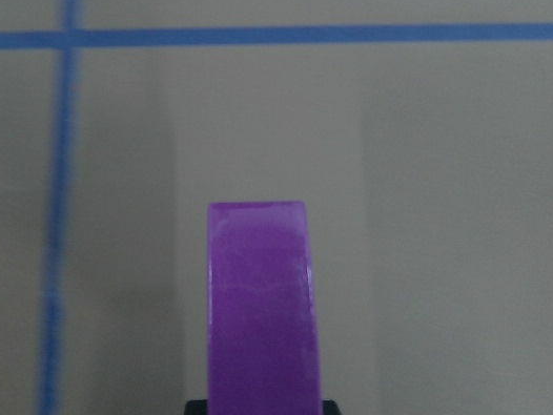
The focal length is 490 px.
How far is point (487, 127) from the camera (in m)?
0.267
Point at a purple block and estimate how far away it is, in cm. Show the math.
Position in the image: (263, 338)
Edges: (209, 308), (313, 308)
Size in pixels = 313 - 209 = 104 px
Physical size ≈ 3.0 cm
Depth = focal length * physical size / size in pixels = 490 * 3.0 / 104 = 14.1 cm
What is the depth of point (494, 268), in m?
0.262
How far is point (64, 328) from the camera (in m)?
0.254
